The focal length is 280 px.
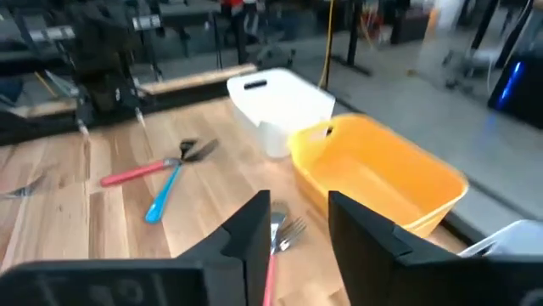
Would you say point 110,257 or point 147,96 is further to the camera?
point 147,96

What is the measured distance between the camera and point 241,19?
2.593 m

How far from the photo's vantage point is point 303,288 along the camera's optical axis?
0.294m

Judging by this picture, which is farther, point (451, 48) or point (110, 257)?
point (451, 48)

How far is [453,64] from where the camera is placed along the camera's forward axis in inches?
132.12

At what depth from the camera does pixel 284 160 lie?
0.473 m

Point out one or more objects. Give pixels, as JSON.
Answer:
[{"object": "red-handled fork", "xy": [273, 255]}]

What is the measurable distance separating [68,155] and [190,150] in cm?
21.6

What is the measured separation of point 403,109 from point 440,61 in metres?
1.544

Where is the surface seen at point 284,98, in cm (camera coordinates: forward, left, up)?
(59.9, -1.7, 11.9)

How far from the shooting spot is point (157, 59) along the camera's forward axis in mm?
3490

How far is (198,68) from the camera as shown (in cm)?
331.0

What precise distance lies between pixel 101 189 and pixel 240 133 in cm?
25.4

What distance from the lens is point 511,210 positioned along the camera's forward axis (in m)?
1.489

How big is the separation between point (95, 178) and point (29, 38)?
20.9cm

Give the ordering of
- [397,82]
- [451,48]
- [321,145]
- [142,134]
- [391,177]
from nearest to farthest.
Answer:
[391,177], [321,145], [142,134], [397,82], [451,48]

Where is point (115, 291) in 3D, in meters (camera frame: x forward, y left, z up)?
(0.036, 0.021, -0.018)

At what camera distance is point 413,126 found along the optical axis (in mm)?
2217
